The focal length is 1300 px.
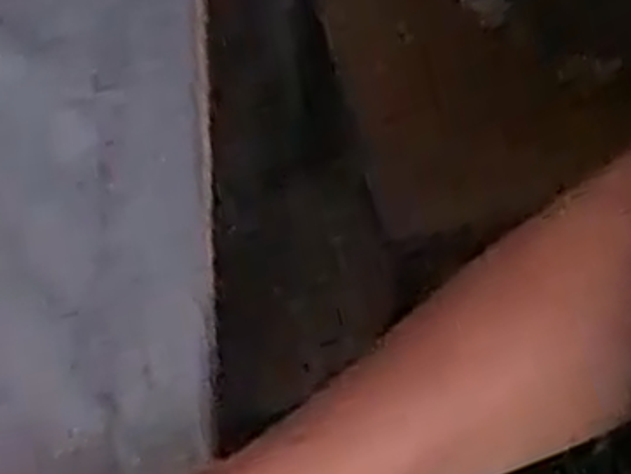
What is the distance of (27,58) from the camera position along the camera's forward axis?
623mm

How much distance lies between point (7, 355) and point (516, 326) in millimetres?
210

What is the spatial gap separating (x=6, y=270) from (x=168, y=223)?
74mm

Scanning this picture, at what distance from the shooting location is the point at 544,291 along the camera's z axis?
46.8cm

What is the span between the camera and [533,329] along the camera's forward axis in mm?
469

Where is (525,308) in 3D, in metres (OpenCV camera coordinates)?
(0.075, 0.025, 0.468)

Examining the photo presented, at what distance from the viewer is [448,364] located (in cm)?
46.9

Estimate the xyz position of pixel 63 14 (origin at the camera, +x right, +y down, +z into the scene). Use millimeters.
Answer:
(-126, -111, 647)

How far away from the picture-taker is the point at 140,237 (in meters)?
0.580

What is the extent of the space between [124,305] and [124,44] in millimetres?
159

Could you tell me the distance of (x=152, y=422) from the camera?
20.30 inches

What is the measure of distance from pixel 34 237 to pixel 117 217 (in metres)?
0.038

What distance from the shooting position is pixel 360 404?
0.468 metres

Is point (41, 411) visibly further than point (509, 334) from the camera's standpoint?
Yes

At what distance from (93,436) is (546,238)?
19.1cm

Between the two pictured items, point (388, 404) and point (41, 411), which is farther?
point (41, 411)

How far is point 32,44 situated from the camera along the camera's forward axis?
24.83 inches

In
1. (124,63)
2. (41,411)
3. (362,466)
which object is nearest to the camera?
(362,466)

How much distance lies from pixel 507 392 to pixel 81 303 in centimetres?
19.0

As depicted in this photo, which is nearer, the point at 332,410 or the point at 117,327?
the point at 332,410

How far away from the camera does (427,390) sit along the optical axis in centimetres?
46.8

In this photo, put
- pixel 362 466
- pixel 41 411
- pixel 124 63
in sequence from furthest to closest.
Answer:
pixel 124 63
pixel 41 411
pixel 362 466

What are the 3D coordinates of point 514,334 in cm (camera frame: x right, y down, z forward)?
(7.1, 3.5, 46.9)
